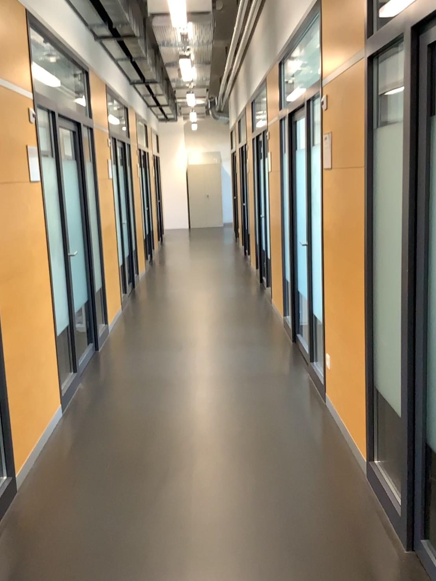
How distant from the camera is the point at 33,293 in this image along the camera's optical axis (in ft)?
12.2

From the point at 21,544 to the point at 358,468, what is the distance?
172cm

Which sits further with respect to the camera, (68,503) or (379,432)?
(379,432)

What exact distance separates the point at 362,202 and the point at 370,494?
1445 mm

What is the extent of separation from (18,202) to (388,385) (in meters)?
2.14

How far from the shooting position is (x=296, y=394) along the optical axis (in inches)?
180

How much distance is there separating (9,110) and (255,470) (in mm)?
2306

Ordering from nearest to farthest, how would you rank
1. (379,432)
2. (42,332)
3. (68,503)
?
(68,503)
(379,432)
(42,332)

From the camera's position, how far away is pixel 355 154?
317 centimetres

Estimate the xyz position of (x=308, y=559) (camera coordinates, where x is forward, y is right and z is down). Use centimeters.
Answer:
(261, 37, 110)

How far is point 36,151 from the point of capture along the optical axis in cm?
385

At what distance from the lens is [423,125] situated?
222cm

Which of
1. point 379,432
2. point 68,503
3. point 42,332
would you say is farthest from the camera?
point 42,332

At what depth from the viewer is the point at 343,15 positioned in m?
3.20

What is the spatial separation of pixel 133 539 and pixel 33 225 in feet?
6.22

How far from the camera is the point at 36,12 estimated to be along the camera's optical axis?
3983mm

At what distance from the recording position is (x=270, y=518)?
2.93 m

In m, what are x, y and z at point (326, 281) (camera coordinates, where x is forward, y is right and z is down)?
(3.64, 0.62, -0.05)

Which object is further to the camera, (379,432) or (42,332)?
(42,332)

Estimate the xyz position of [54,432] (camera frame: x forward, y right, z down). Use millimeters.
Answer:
(3974, -1031, 894)

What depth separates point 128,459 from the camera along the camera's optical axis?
358cm

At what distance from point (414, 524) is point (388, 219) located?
1.26m
